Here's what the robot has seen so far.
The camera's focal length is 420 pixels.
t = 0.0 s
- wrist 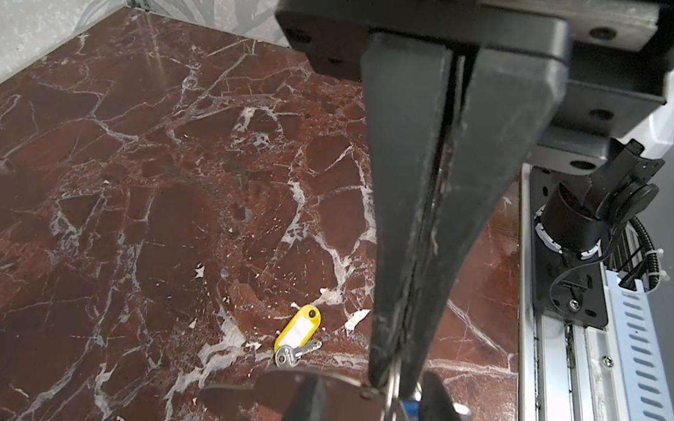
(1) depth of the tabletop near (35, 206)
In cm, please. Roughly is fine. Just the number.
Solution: 47
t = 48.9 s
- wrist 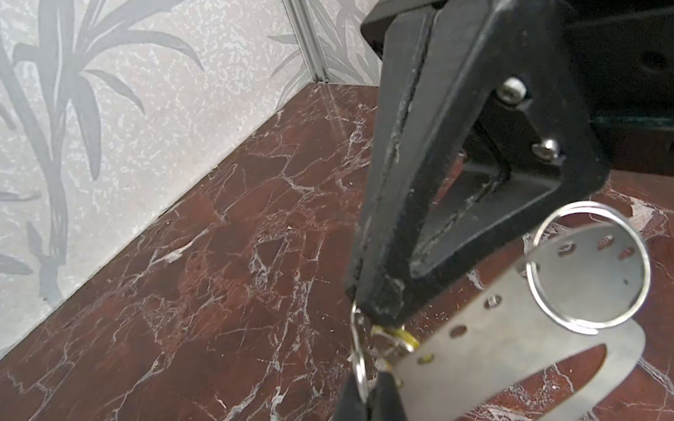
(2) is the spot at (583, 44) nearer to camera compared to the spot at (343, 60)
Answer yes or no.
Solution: Yes
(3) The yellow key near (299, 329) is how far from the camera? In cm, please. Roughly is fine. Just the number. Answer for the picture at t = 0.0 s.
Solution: 39
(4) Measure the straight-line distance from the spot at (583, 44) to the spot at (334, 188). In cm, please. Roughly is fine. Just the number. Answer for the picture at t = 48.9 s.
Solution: 50
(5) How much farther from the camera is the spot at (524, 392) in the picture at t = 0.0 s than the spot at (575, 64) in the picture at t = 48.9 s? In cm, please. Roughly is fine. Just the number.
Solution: 27
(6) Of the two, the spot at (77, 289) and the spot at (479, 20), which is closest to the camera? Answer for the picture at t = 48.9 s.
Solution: spot at (479, 20)
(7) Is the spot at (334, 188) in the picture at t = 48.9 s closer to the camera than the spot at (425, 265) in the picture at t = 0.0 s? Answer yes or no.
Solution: No
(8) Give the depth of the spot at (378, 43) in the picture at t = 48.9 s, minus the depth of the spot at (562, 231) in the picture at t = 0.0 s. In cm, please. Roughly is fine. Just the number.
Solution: -28
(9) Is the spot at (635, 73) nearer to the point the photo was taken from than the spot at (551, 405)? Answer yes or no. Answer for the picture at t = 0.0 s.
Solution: Yes
